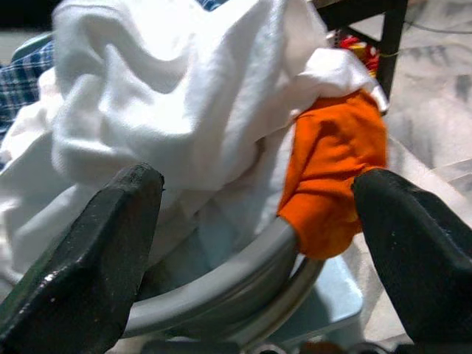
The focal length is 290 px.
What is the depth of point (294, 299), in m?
0.202
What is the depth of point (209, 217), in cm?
20.2
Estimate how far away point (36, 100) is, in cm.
29.2
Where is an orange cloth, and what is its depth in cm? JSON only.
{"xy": [332, 178], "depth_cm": 16.7}
